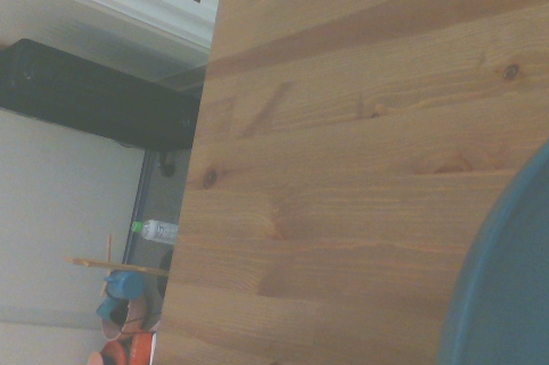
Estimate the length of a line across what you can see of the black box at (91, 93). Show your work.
Physical size ≈ 20.2 cm
Endpoints: (81, 130), (100, 65)
Size in the image = sqrt((100 - 81)^2 + (130 - 65)^2) = 68 px
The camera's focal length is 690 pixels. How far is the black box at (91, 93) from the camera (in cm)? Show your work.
Depth = focal length * physical size / size in the image = 690 * 20.2 / 68 = 205.0 cm
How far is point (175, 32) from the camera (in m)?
1.969
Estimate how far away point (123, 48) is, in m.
2.144
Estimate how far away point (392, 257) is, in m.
0.462
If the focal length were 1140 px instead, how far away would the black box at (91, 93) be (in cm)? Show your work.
Depth = focal length * physical size / size in the image = 1140 * 20.2 / 68 = 338.6 cm
